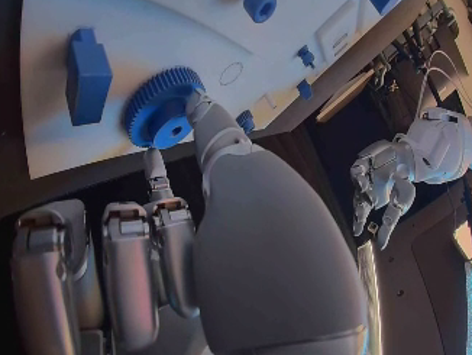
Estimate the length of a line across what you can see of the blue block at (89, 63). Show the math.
True span ≈ 3.1 cm
Endpoints: (89, 28), (89, 123)
Span in the image = 123 - 28 = 95 px
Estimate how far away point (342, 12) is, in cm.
14.0
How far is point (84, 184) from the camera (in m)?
0.169
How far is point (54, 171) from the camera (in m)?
0.115
